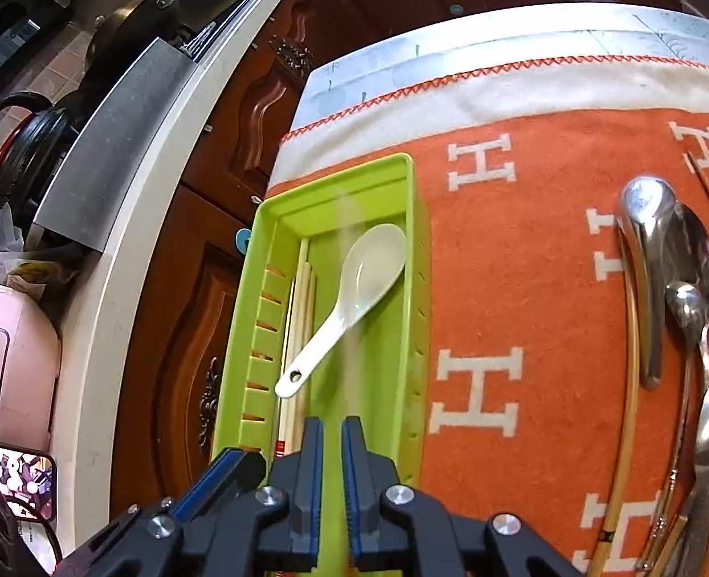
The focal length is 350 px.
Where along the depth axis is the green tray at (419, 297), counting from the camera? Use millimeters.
Somewhere near 169mm.
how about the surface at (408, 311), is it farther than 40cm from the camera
No
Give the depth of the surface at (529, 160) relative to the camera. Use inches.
About 7.7in from the camera.
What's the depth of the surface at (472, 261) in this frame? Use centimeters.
Approximately 19.4cm.
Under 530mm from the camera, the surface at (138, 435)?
Yes
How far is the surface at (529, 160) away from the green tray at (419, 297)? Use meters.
It's about 0.125m.
